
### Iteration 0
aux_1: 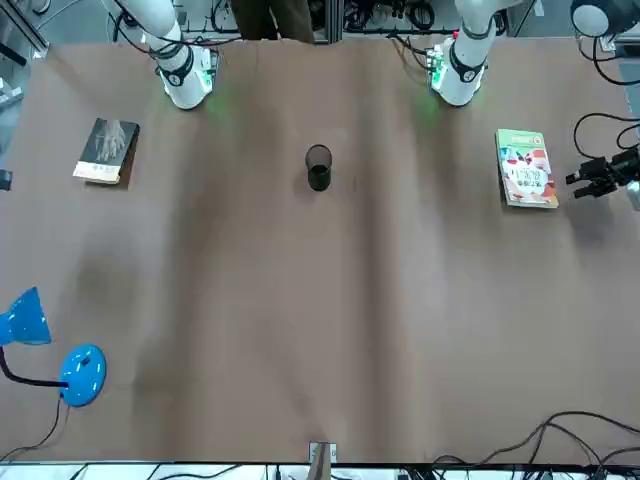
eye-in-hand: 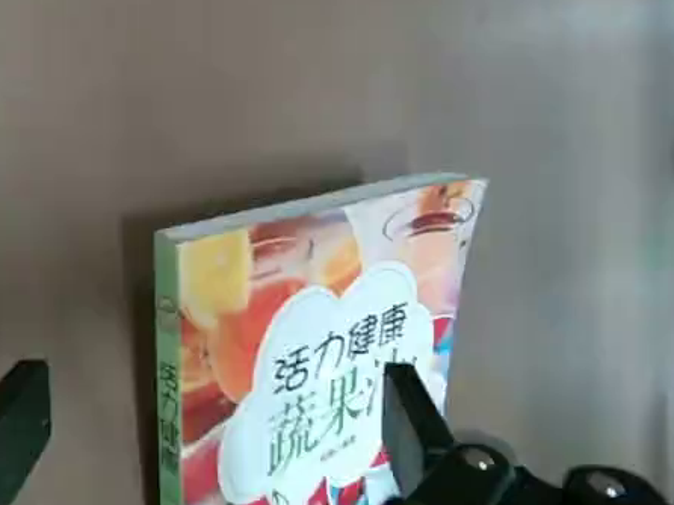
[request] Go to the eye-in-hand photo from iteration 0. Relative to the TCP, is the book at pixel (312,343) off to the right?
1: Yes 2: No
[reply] 1

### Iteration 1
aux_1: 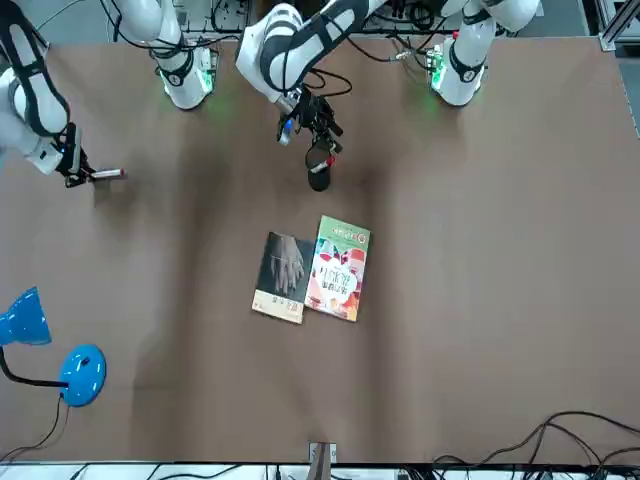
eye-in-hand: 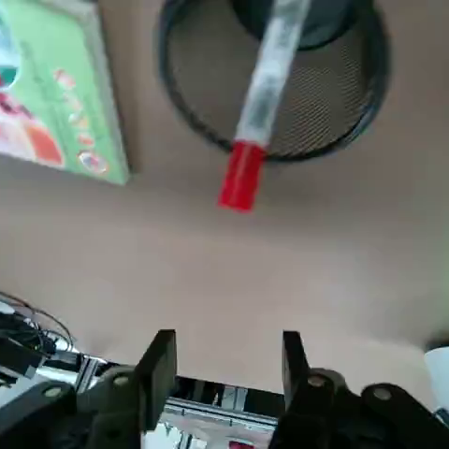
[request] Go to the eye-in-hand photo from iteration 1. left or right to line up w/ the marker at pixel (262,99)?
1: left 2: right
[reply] 2
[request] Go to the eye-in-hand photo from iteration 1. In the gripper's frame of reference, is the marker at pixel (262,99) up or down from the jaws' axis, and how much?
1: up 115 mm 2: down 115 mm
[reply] 1
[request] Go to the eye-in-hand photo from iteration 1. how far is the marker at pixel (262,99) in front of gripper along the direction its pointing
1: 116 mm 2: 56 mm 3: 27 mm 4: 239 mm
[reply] 2
